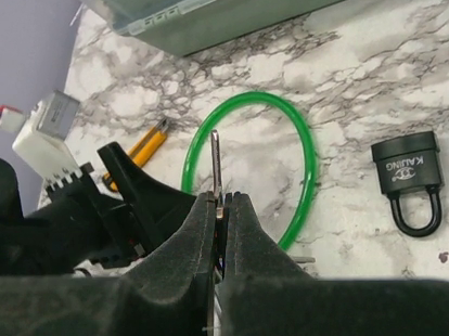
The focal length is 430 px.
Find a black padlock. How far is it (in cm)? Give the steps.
Pixel: (408, 163)
Edge pixels: (402, 137), (426, 235)
Size in the image = sqrt((426 - 402)**2 + (235 - 137)**2) = 101 px
Real size ~ 8.7 cm
Depth = focal length * real size / size in the image = 430 * 8.7 / 101 = 37.0 cm
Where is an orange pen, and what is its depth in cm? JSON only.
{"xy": [145, 149], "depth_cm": 59.2}
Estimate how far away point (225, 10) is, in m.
0.495
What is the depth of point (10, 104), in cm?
77.2
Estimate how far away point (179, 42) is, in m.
0.571
